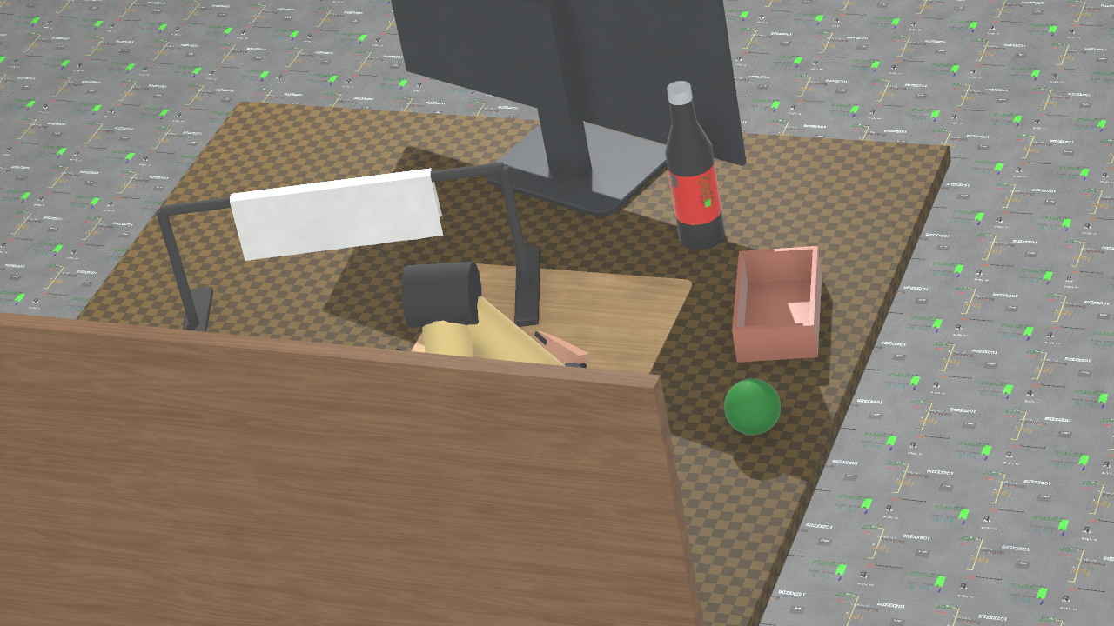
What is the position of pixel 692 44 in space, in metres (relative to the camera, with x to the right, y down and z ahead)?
(0.171, -0.338, 3.640)

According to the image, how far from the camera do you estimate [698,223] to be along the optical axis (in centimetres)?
370.2

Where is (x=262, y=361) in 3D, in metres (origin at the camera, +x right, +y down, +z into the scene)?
(-0.298, 0.049, 2.921)

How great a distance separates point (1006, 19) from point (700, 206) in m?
2.11

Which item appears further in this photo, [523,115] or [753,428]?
[523,115]

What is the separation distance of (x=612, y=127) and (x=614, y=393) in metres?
1.09

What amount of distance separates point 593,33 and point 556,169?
239mm

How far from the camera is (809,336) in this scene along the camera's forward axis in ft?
11.46

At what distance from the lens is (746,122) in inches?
216.11

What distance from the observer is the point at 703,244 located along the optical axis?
3.72 meters

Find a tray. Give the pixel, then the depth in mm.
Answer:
[777,304], 3603 mm

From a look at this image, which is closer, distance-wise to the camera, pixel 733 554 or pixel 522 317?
pixel 733 554

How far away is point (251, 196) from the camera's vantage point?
11.901 ft

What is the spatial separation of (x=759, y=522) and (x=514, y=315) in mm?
525

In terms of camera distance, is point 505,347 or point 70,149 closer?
point 505,347

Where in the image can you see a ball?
[752, 406]

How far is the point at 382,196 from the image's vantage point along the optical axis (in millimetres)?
3619

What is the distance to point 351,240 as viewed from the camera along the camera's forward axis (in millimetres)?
3657

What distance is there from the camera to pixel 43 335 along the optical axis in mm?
3009
